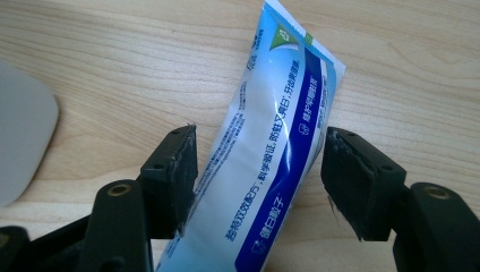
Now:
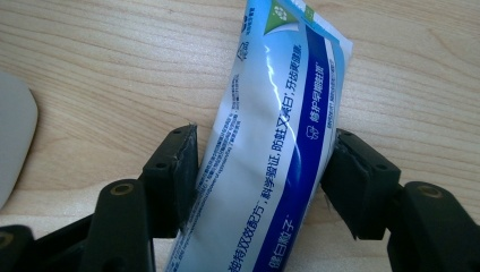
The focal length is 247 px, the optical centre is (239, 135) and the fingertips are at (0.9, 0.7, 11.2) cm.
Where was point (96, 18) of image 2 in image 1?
[111, 37]
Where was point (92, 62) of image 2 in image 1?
[106, 72]
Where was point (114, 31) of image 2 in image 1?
[126, 47]
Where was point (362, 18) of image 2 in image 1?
[333, 35]
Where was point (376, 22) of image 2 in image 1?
[344, 37]
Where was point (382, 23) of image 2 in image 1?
[349, 38]
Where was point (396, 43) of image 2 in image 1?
[362, 54]
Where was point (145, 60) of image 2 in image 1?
[151, 70]
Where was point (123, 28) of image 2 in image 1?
[134, 45]
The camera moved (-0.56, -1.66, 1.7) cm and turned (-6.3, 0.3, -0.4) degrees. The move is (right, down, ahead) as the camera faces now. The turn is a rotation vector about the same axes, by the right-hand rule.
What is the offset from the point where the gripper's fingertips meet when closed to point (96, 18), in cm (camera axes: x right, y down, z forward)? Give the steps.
In image 1: (111, 37)
Lens distortion: small
With the camera's turn undone = (111, 37) rotated by (6.3, -0.3, 0.4) degrees = (103, 3)
Shift in y = 3 - 18 = -15 px
Pixels from centre = 3 - 135 = -132 px
Depth = (focal length * move down - pixels from centre * move ahead) / shift = (247 * (-1.66) - (-132) * 1.7) / (-15) = (-410.02 - (-224.4)) / (-15) = -185.62 / (-15) = 12.4 cm
Right of the camera = (x - centre x) * depth / focal length = (96 - 239) * 12.4 / 247 = -7.2 cm
Down from the camera = (y - centre y) * depth / focal length = (18 - 135) * 12.4 / 247 = -5.9 cm
From the fingertips = (right, down, depth) - fingertips = (-7.2, -5.9, 12.4) - (0.9, 0.7, 11.2) = (-8.1, -6.6, 1.2) cm
Between the fingers? no
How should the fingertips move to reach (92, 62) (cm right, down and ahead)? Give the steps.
In image 1: (106, 72)
Lens distortion: small
With the camera's turn undone = (106, 72) rotated by (6.3, -0.3, 0.4) degrees = (100, 41)
Shift in y = 41 - 62 = -21 px
Pixels from centre = 41 - 135 = -94 px
Depth = (focal length * move down - pixels from centre * move ahead) / shift = (247 * (-1.66) - (-94) * 1.7) / (-21) = (-410.02 - (-159.8)) / (-21) = -250.22 / (-21) = 11.9 cm
Right of the camera = (x - centre x) * depth / focal length = (92 - 239) * 11.9 / 247 = -7.1 cm
Down from the camera = (y - centre y) * depth / focal length = (62 - 135) * 11.9 / 247 = -3.5 cm
From the fingertips = (right, down, depth) - fingertips = (-7.1, -3.5, 11.9) - (0.9, 0.7, 11.2) = (-8.0, -4.2, 0.7) cm
Between the fingers? no
